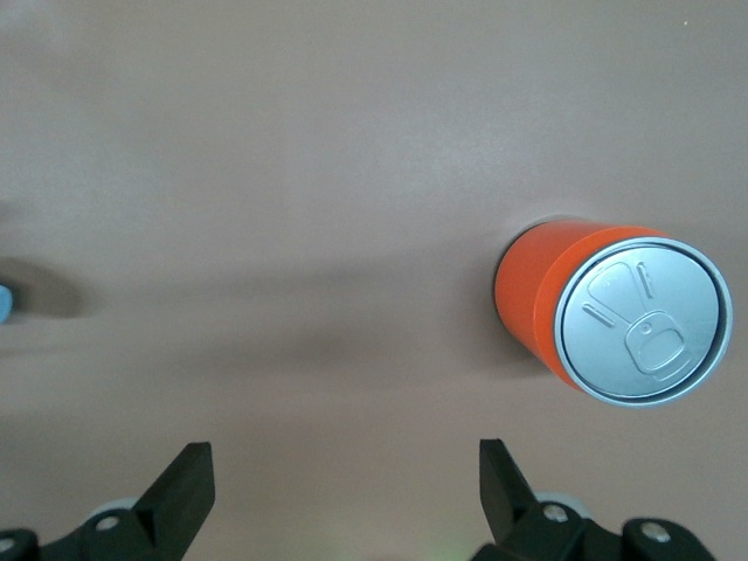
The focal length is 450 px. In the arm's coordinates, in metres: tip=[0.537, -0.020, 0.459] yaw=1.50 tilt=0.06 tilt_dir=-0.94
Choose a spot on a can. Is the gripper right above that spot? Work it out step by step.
Can: pixel (622, 309)
Where the gripper would land: (381, 273)
Offset right in the picture ≈ 0.231 m
Offset up in the picture ≈ -0.009 m
Picture right, in the arm's axes = (cos(yaw), sin(yaw)) = (cos(1.50), sin(1.50)) = (0.071, 0.997)
Picture up, in the arm's axes = (-sin(yaw), cos(yaw)) = (-0.997, 0.071)
Move = offset right * picture right + offset up * picture up = 0.231 * (0.071, 0.997) + (-0.009) * (-0.997, 0.071) = (0.025, 0.230) m
Goal = tip + move = (0.537, -0.020) + (0.025, 0.230) = (0.562, 0.210) m
Length of the move = sqrt(0.025^2 + 0.230^2) = 0.231 m
Lined up (within 0.02 m)? 0.231 >= 0.02, so no
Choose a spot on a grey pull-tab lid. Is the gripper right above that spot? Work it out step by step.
Grey pull-tab lid: pixel (645, 310)
Where the gripper would land: (381, 273)
Offset right in the picture ≈ 0.253 m
Offset up in the picture ≈ -0.010 m
Picture right, in the arm's axes = (cos(yaw), sin(yaw)) = (cos(1.50), sin(1.50)) = (0.071, 0.997)
Picture up, in the arm's axes = (-sin(yaw), cos(yaw)) = (-0.997, 0.071)
Move = offset right * picture right + offset up * picture up = 0.253 * (0.071, 0.997) + (-0.010) * (-0.997, 0.071) = (0.028, 0.252) m
Goal = tip + move = (0.537, -0.020) + (0.028, 0.252) = (0.565, 0.232) m
Length of the move = sqrt(0.028^2 + 0.252^2) = 0.254 m
Lined up (within 0.02 m)? 0.254 >= 0.02, so no
